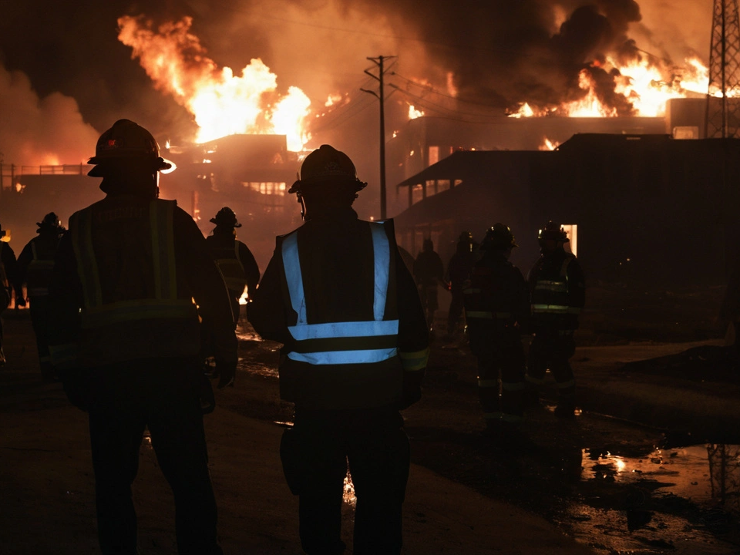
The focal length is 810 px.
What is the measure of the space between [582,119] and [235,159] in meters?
31.2

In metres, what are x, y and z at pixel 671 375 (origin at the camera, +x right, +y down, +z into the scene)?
(3.92, 1.27, 10.54)

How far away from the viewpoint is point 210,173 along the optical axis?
7418 cm

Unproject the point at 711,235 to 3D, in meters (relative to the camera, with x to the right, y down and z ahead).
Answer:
(15.44, -1.90, 36.76)

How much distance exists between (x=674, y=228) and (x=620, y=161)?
12.7 ft

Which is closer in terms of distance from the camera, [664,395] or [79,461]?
[79,461]

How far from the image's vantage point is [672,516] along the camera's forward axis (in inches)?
207

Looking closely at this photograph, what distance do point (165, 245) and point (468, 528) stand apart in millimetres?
2668

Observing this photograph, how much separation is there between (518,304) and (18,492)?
4.48 meters

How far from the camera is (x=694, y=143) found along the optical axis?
1473 inches

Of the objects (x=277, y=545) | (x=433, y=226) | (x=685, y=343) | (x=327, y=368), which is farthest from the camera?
(x=433, y=226)

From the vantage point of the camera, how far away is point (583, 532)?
195 inches

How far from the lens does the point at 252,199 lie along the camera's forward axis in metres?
71.1

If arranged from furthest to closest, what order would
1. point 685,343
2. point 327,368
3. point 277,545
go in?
point 685,343, point 277,545, point 327,368

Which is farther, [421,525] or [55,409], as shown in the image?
[55,409]

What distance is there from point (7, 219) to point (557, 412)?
7106cm

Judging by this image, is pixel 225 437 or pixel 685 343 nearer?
pixel 225 437

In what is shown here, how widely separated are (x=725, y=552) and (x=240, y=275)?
722cm

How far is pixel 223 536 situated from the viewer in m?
4.33

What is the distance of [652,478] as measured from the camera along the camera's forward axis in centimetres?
626

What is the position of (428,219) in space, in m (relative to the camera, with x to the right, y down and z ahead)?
(3.28, -3.25, 45.01)

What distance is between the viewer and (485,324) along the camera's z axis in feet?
24.5

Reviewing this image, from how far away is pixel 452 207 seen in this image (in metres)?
40.5
